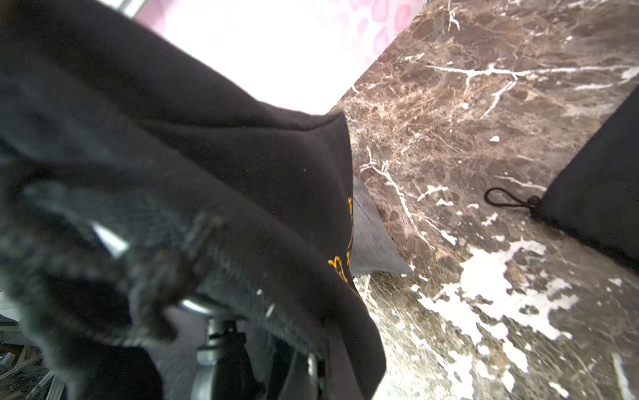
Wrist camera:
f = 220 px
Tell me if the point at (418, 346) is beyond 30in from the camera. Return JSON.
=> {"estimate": false}
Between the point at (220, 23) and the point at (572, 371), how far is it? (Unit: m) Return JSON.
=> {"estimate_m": 0.708}
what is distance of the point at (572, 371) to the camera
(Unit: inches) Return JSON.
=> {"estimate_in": 7.7}
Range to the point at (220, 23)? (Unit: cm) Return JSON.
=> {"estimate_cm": 47.3}
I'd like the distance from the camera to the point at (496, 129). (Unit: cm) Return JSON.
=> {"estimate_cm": 32.5}
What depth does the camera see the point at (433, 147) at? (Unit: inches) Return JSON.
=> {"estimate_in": 14.5}
